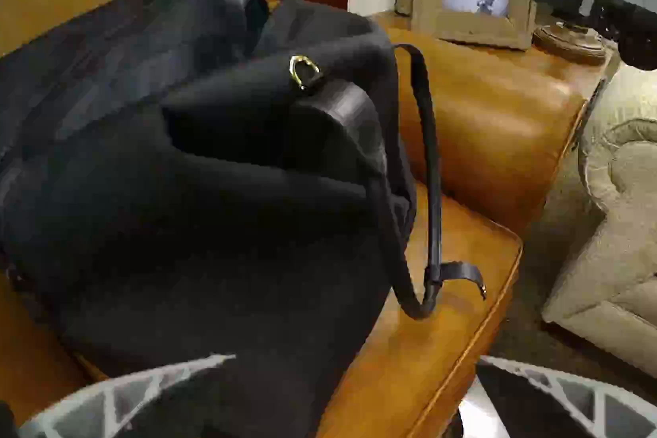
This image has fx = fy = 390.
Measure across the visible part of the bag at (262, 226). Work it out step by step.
Real size ≈ 33.6 cm
Opposite edges: (88, 12), (361, 347)
Apparent size = √((361 - 88)² + (347 - 12)²) = 432 px
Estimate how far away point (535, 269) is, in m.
1.15
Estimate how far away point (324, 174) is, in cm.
23.8
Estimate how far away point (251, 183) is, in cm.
19.1
